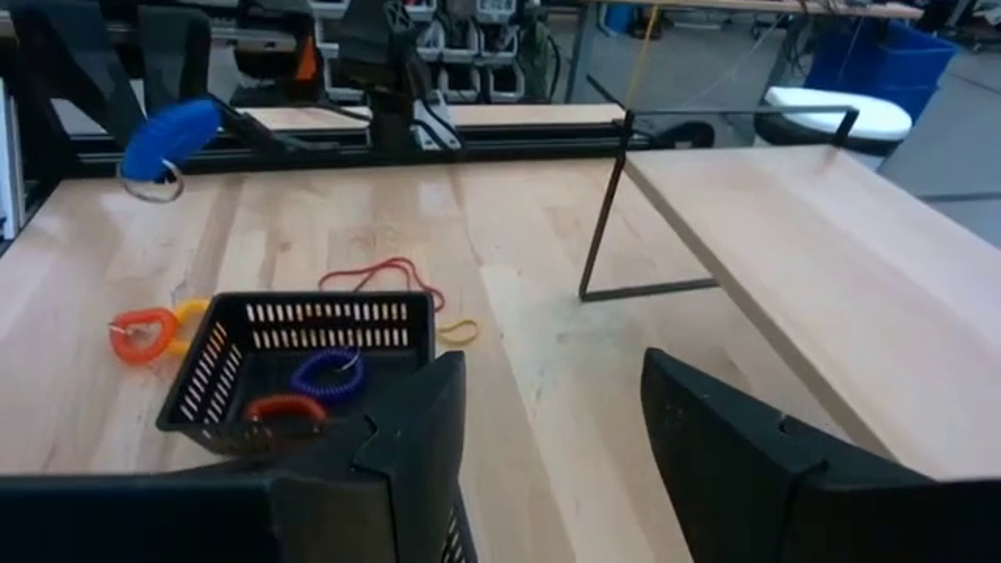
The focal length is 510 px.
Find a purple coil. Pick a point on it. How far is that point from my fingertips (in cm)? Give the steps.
Where the fingertips would meet: at (552, 370), depth ≈ 10.9 cm
Purple coil: at (338, 358), depth ≈ 38.0 cm
Forward = object depth - fingertip depth = 38.0 - 10.9 = 27.1 cm
Right of the fingertips ≈ -13.4 cm
Down from the fingertips ≈ 3.8 cm
Straight-line distance = sqrt(forward^2 + right^2 + down^2) = sqrt(27.1^2 + (-13.4)^2 + 3.8^2) = 30.5 cm
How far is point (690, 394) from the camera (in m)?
0.083
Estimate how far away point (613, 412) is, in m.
0.377
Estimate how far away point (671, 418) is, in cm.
9.0
